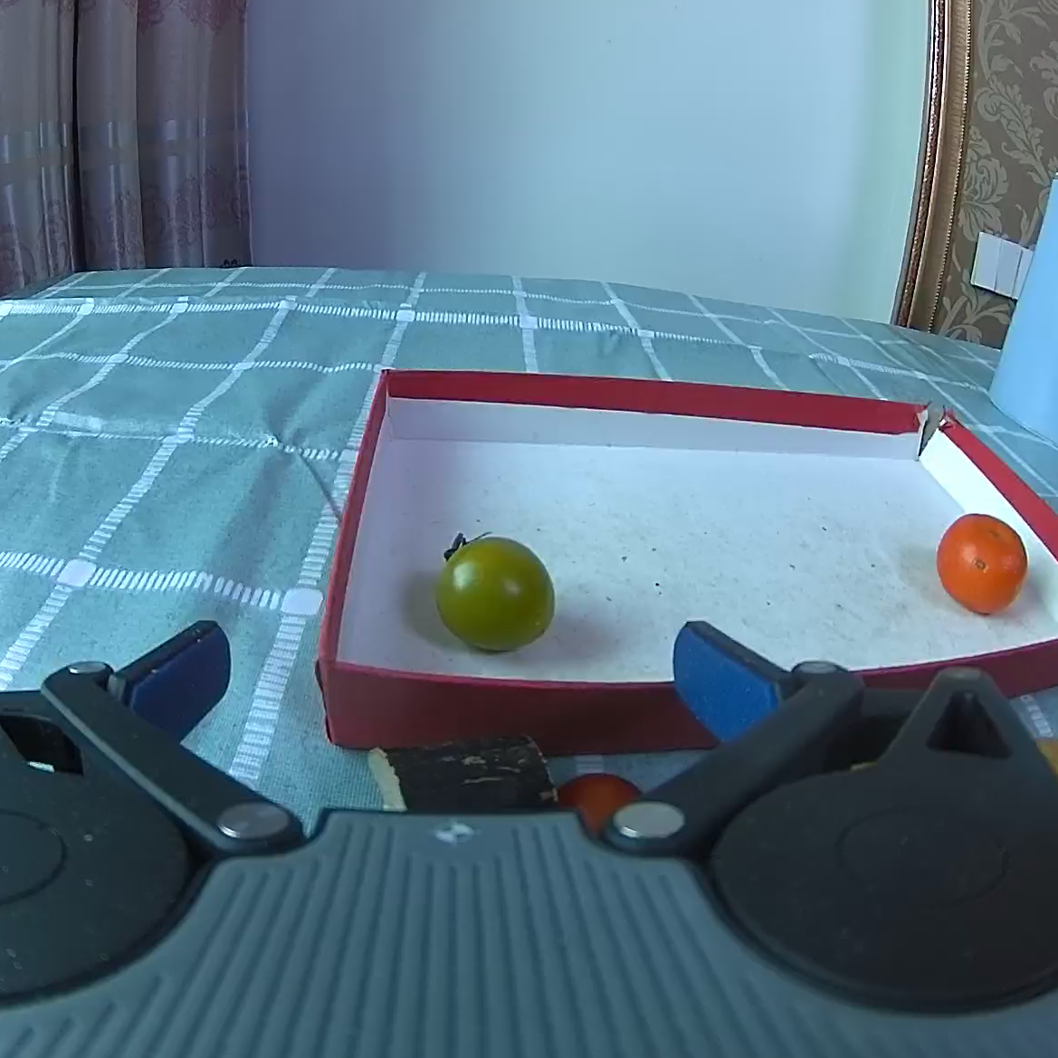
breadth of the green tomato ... 34 mm
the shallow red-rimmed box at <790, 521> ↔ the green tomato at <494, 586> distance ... 164 mm
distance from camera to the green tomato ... 189 mm
